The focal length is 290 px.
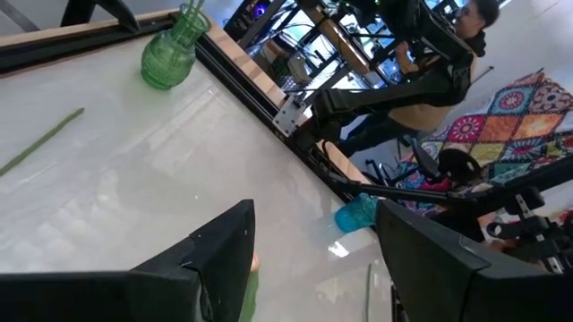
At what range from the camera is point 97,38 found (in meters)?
0.432

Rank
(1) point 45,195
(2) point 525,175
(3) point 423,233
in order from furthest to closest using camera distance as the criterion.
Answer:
(2) point 525,175
(1) point 45,195
(3) point 423,233

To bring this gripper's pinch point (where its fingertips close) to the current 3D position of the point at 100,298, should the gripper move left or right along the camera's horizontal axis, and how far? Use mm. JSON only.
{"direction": "left", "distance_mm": 34}

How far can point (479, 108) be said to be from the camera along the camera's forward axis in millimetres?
3136

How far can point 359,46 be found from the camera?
182.3 cm

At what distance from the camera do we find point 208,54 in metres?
0.610

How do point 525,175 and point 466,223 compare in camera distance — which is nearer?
point 525,175

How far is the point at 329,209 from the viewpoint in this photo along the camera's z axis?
64.9 centimetres

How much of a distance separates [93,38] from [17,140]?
20.4cm

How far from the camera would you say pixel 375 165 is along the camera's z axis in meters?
3.073

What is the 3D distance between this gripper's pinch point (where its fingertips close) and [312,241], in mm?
460

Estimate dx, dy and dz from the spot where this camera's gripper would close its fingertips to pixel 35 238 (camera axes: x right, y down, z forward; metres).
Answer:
(-0.250, 0.052, 0.162)

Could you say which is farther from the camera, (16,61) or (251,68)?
(251,68)

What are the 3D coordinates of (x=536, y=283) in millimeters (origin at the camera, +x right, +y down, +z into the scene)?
(39, 19, 45)

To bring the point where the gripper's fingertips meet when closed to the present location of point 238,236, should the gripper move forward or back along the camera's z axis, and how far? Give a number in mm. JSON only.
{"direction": "back", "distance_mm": 27}

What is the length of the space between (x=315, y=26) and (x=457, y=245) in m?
1.823

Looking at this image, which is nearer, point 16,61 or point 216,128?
point 16,61

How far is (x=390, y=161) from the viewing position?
358.6 centimetres

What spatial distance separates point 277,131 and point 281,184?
136 millimetres

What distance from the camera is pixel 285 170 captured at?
0.613m

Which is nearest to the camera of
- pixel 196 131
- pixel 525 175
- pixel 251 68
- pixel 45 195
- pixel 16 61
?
pixel 45 195

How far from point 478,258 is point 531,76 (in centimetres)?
383.2

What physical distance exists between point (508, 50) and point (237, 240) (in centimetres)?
497.7

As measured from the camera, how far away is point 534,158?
2.351 metres

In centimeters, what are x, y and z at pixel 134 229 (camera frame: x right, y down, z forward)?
(-18.2, 7.7, 33.9)

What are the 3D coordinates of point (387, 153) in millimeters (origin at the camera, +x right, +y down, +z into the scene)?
(1229, -131, 3645)

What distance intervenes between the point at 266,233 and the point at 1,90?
0.378 m
